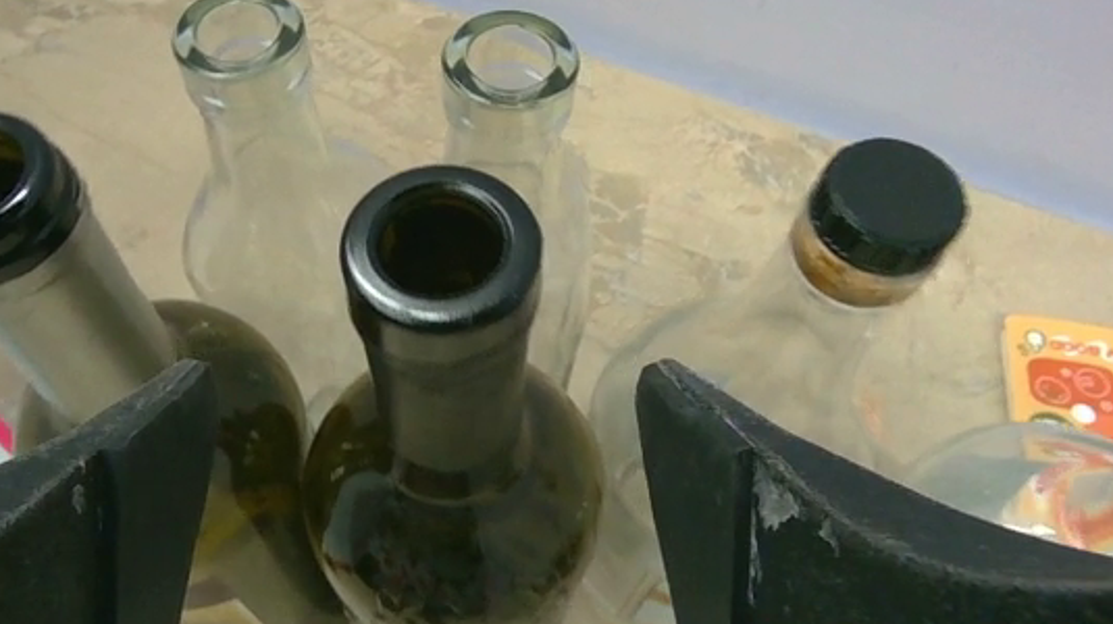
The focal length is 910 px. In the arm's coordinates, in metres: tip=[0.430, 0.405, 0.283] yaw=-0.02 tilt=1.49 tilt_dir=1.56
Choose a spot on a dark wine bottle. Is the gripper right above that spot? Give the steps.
Dark wine bottle: at (454, 469)
Going straight down, the gripper lands at: (427, 379)
Gap right in the picture: about 0.004 m
Gap up in the picture: about -0.003 m
Picture right, in the arm's axes = (cos(yaw), sin(yaw)) = (cos(-0.02), sin(-0.02)) = (1.000, -0.020)
Picture up, in the arm's axes = (-sin(yaw), cos(yaw)) = (0.020, 1.000)
Move = gap right * picture right + gap up * picture up = 0.004 * (1.000, -0.020) + (-0.003) * (0.020, 1.000) = (0.004, -0.003) m
Target = tip + move = (0.430, 0.405) + (0.004, -0.003) = (0.434, 0.402) m
Distance to move = sqrt(0.004^2 + (-0.003)^2) = 0.005 m
Lined up (within 0.02 m)? 0.005 < 0.02, so yes
